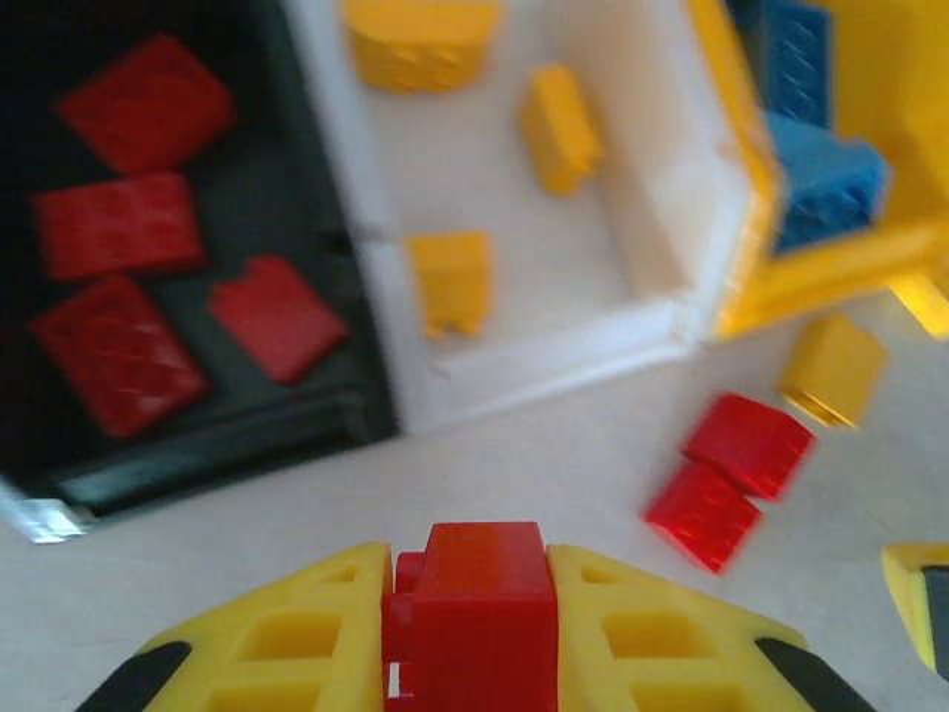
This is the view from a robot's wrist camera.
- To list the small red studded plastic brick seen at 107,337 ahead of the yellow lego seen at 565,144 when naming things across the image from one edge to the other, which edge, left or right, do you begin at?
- left
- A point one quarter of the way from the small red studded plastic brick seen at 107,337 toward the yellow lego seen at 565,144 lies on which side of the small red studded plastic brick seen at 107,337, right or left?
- right
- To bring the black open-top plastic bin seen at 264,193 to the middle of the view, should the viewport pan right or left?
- left
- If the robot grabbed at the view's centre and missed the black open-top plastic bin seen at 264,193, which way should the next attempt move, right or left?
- left
